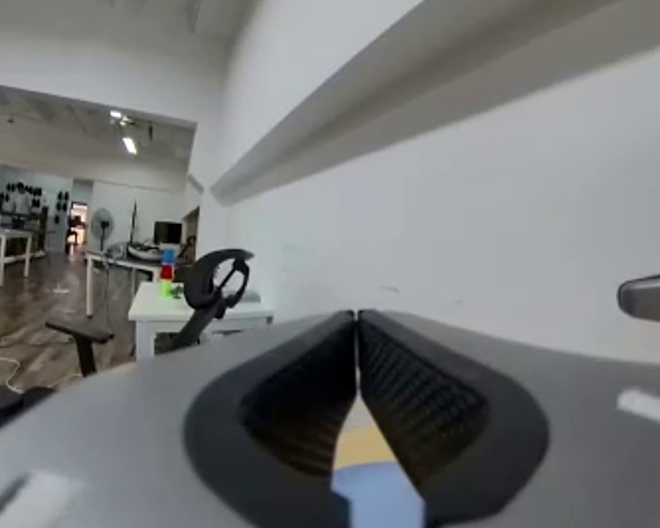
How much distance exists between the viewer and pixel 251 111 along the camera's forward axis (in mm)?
1275

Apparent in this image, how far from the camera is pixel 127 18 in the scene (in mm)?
1894

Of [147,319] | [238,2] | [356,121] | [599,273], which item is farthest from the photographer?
[238,2]

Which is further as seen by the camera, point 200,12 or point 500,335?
point 200,12

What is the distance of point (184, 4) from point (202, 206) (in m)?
2.080

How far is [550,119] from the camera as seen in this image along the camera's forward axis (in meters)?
0.342

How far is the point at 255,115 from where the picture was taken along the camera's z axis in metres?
1.186

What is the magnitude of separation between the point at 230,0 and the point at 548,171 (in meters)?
2.826

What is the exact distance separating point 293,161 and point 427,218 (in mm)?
801

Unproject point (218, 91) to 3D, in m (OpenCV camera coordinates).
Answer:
(-1.164, -1.658, 2.522)

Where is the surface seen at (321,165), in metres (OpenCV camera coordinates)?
(-0.033, -0.338, 0.983)

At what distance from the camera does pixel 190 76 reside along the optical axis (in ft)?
7.716

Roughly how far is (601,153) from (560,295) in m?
0.208

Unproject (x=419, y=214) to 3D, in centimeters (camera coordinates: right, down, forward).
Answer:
(18.9, -9.8, 60.3)

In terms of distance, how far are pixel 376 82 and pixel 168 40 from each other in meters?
2.886

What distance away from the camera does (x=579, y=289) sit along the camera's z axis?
34.7 cm

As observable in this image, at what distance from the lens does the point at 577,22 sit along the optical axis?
0.841 ft

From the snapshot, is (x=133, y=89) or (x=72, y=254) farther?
(x=72, y=254)

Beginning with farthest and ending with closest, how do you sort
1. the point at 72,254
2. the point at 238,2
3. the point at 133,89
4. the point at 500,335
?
the point at 72,254
the point at 133,89
the point at 238,2
the point at 500,335

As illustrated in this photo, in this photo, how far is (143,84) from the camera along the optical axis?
2138 millimetres

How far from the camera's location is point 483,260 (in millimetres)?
482

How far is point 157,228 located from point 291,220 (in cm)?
525.0

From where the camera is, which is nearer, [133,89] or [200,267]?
[200,267]
